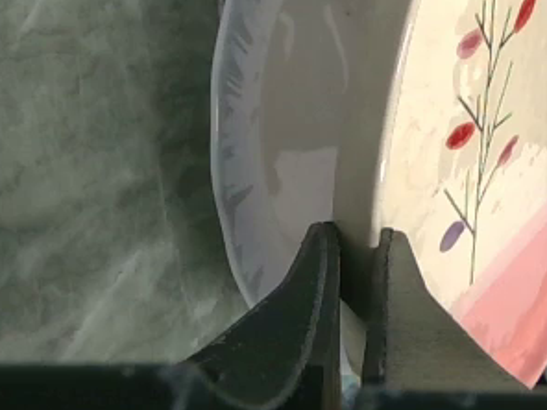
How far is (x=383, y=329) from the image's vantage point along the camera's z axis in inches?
3.56

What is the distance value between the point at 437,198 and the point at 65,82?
0.321ft

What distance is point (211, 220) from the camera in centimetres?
24.3

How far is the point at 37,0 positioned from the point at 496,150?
0.121 meters

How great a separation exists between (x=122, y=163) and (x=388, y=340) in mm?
138

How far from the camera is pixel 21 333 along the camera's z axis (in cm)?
19.0

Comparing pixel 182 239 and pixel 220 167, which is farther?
pixel 182 239

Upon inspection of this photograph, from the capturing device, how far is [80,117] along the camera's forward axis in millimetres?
197

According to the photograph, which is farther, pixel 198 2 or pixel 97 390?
pixel 198 2

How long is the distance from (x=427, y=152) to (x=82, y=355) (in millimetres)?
109

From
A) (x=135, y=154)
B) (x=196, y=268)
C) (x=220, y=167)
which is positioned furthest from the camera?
(x=196, y=268)

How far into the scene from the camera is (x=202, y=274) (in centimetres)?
24.2

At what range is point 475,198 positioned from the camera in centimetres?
18.7

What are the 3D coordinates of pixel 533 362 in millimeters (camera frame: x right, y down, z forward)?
(91, 56, 248)

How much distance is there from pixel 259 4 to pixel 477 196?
7.8 cm

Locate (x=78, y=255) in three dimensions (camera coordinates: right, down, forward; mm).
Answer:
(-50, 13, 201)

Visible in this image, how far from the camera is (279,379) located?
75 millimetres

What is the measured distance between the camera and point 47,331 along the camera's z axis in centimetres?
19.5

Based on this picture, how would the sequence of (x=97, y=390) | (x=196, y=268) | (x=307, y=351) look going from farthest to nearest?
(x=196, y=268) → (x=307, y=351) → (x=97, y=390)

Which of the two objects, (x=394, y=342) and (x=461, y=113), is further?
(x=461, y=113)

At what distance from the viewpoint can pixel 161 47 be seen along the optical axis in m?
0.217

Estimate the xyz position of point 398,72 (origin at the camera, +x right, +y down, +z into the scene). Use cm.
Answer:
(2.2, -2.3, 12.3)

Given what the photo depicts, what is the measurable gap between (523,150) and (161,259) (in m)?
0.113
